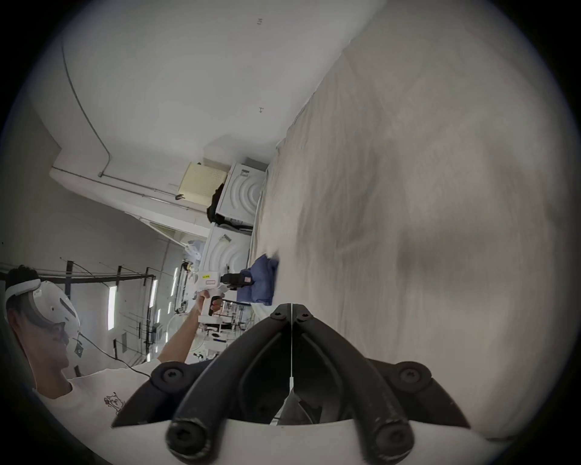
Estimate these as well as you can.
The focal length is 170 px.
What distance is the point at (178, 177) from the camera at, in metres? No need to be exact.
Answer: 2.04 m.
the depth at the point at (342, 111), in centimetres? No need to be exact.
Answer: 35 cm.
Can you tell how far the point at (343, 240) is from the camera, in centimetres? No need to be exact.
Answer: 26 cm.
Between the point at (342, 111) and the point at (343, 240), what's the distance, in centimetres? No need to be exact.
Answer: 33 cm.
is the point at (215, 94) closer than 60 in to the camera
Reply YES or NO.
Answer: YES.
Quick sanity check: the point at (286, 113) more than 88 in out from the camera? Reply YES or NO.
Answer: NO.
